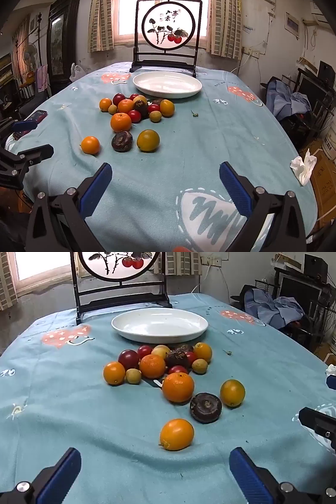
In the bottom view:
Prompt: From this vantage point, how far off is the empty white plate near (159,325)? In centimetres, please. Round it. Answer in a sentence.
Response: Along the camera's viewing axis, the empty white plate near (159,325) is 50 cm out.

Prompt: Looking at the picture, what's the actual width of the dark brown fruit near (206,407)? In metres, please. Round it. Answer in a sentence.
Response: The true width of the dark brown fruit near (206,407) is 0.04 m.

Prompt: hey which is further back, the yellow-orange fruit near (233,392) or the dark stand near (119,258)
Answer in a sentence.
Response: Seen from the camera, of the yellow-orange fruit near (233,392) and the dark stand near (119,258) the further one is the dark stand.

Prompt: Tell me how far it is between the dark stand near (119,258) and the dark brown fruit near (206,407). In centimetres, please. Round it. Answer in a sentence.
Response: The Euclidean distance from the dark stand near (119,258) to the dark brown fruit near (206,407) measures 62 cm.

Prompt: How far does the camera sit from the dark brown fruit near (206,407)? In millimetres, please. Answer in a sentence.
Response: The camera sees the dark brown fruit near (206,407) at a depth of 231 mm.

